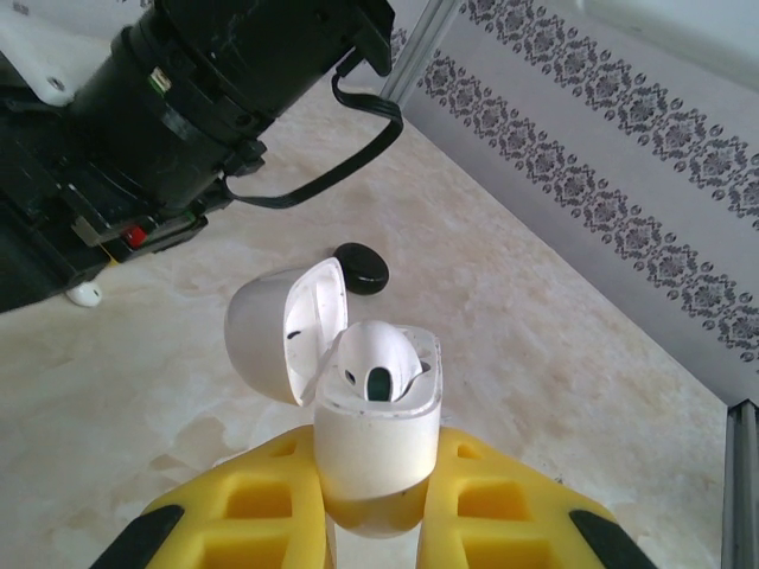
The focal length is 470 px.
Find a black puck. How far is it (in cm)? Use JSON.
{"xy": [362, 267], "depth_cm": 36.7}
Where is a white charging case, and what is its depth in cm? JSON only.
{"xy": [377, 428], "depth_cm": 6.7}
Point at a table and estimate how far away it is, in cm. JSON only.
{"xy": [534, 356], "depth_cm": 43.8}
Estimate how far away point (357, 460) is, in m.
0.069
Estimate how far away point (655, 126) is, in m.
0.633
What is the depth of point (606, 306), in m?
0.625
